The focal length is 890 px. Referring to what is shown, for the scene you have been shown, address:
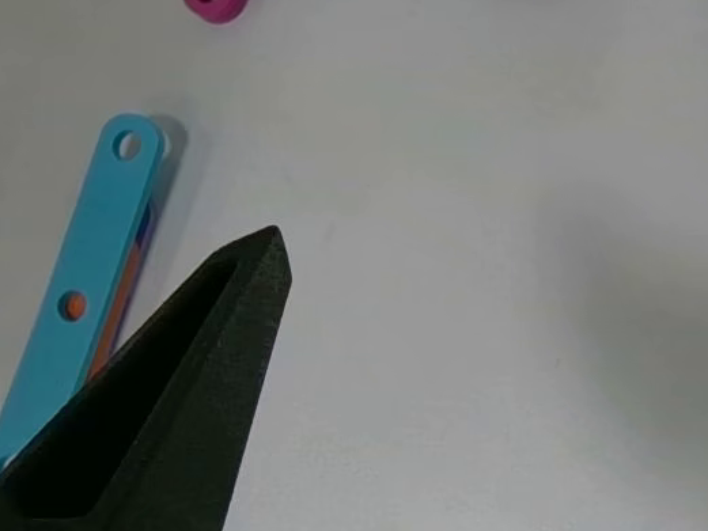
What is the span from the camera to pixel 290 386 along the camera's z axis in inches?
10.49

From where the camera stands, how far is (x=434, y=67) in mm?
267

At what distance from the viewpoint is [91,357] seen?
11.08 inches

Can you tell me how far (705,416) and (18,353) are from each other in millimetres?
209

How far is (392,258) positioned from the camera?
10.30 inches

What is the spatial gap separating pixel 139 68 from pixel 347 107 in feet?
0.235

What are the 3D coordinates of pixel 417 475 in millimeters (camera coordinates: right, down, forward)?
(18, 59, 248)

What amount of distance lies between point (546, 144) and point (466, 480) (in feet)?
0.319

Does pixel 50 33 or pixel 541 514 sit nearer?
pixel 541 514

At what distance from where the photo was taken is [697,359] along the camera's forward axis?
225mm

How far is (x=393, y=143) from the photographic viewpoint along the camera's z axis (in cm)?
26.8

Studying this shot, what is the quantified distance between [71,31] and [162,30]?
3.2cm

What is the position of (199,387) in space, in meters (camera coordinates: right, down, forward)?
(-0.015, 0.013, 0.097)

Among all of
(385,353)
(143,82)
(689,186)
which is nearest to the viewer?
(689,186)

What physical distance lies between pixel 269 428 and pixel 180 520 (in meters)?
0.175

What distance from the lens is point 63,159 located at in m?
0.307

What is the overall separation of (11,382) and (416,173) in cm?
14.1

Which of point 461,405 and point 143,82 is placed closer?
point 461,405

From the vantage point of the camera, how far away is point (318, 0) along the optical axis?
11.19 inches

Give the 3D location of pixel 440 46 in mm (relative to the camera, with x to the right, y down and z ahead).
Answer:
(27, -65, 267)

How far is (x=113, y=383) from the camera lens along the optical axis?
3.82 inches

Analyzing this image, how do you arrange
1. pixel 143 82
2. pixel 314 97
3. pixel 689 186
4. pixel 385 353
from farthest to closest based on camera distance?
pixel 143 82
pixel 314 97
pixel 385 353
pixel 689 186

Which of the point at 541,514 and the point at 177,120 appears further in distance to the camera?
the point at 177,120
